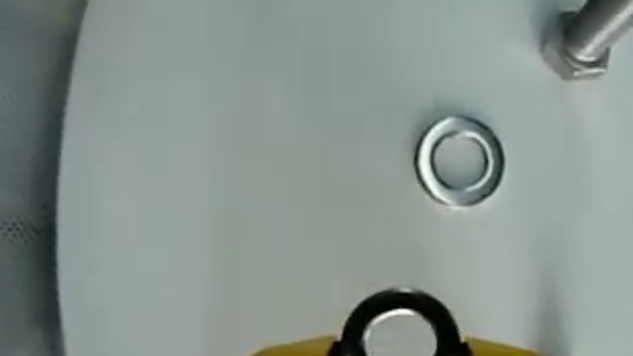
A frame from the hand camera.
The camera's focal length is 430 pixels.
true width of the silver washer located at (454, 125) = 3 centimetres
